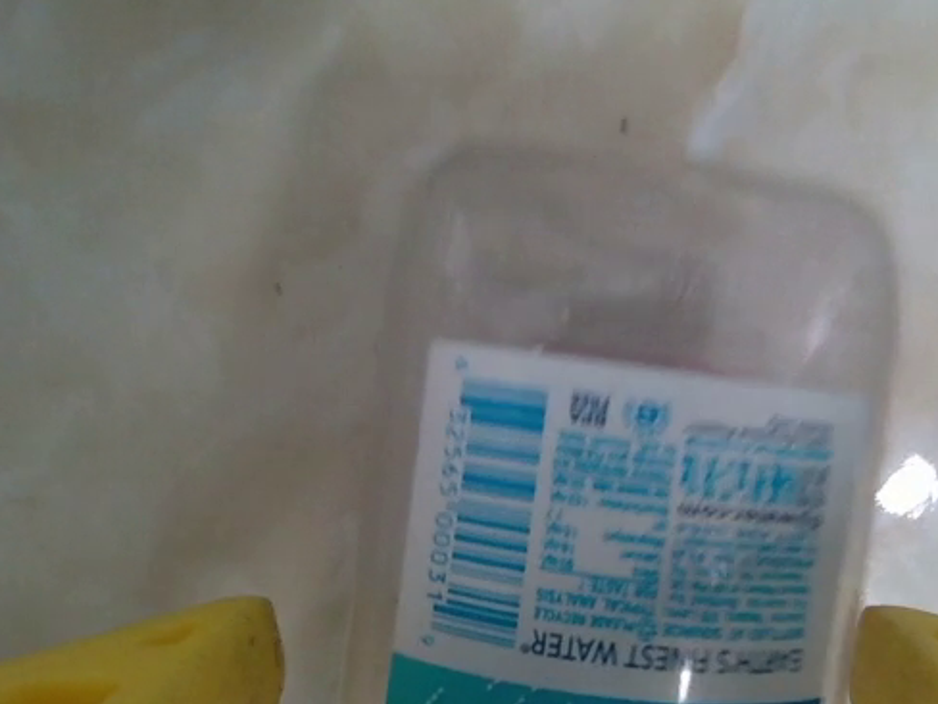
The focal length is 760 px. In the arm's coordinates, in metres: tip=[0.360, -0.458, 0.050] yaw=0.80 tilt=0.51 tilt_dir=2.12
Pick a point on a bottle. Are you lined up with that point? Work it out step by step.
Bottle: at (631, 529)
Where the gripper would land: (566, 640)
Offset right in the picture: about 0.001 m
Offset up in the picture: about 0.019 m
Picture right, in the arm's axes = (cos(yaw), sin(yaw)) = (cos(0.80), sin(0.80)) = (0.697, 0.717)
Picture up, in the arm's axes = (-sin(yaw), cos(yaw)) = (-0.717, 0.697)
Move = offset right * picture right + offset up * picture up = 0.001 * (0.697, 0.717) + 0.019 * (-0.717, 0.697) = (-0.013, 0.014) m
Target = tip + move = (0.360, -0.458) + (-0.013, 0.014) = (0.347, -0.444) m
Distance to move = sqrt((-0.013)^2 + 0.014^2) = 0.019 m
Lined up (within 0.02 m)? 0.019 < 0.02, so yes
